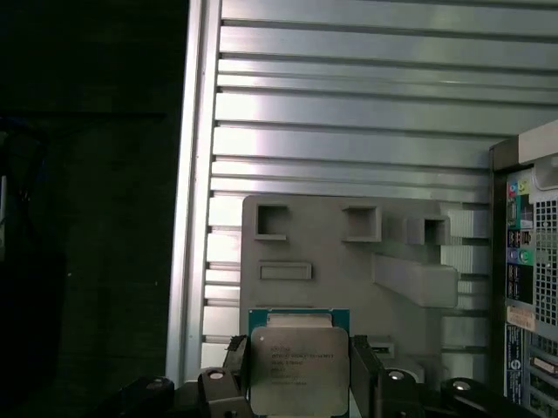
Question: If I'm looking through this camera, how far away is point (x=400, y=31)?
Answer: 15.7 inches

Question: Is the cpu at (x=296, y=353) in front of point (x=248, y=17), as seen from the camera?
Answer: yes

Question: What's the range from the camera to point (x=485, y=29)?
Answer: 15.5 inches

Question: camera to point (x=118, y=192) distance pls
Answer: 48.0 inches

